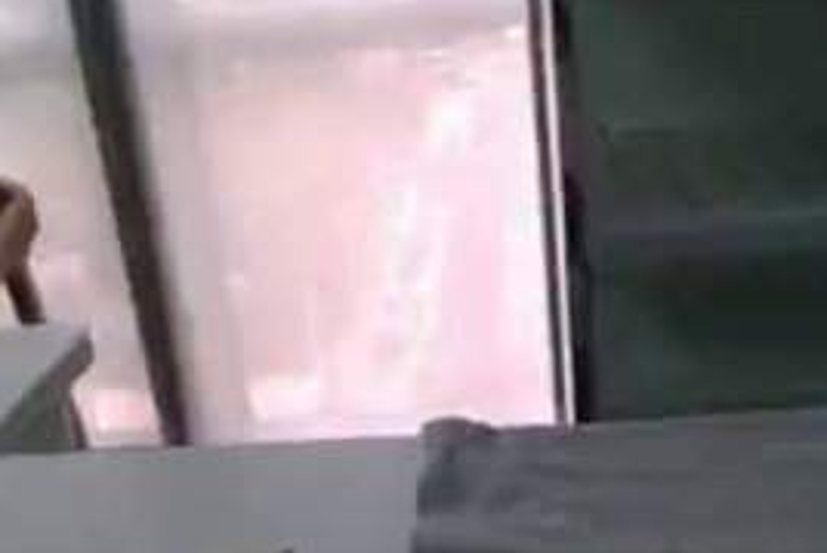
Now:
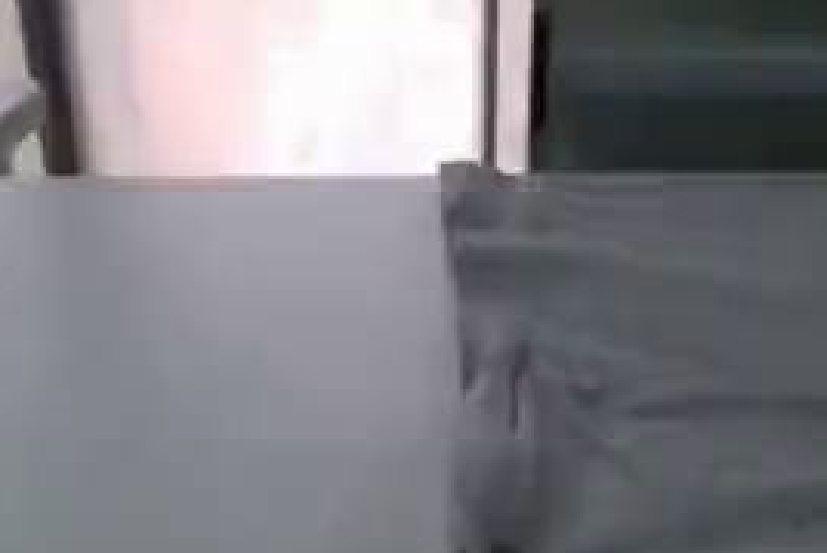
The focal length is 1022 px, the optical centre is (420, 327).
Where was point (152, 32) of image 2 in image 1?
[232, 207]
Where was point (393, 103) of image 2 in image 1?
[465, 256]
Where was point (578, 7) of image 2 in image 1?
[627, 166]
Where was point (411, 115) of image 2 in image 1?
[483, 266]
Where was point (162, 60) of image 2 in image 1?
[242, 232]
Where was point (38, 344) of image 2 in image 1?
out of view
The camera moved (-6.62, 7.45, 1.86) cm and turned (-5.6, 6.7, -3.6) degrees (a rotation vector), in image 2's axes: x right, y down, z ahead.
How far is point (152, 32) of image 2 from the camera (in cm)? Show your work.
Match in image 1: (232, 207)
Lens distortion: small
Corrected for the turn = (232, 207) rotated by (5.6, -6.7, 3.6) degrees = (112, 83)
Shift in y = 83 - 32 = 51 px
Pixels from centre = 83 - 327 = -244 px
Depth = (focal length · move down - pixels from centre · move ahead) / shift = (1022 · 7.45 - (-244) · 1.86) / 51 = (7613.9 - (-453.84)) / 51 = 8067.74 / 51 = 158.2 cm
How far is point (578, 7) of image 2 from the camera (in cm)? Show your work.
Match in image 1: (627, 166)
Lens distortion: small
Corrected for the turn = (627, 166) rotated by (5.6, -6.7, 3.6) degrees = (521, 75)
Shift in y = 75 - 7 = 68 px
Pixels from centre = 75 - 327 = -252 px
Depth = (focal length · move down - pixels from centre · move ahead) / shift = (1022 · 7.45 - (-252) · 1.86) / 68 = (7613.9 - (-468.72)) / 68 = 8082.62 / 68 = 118.9 cm
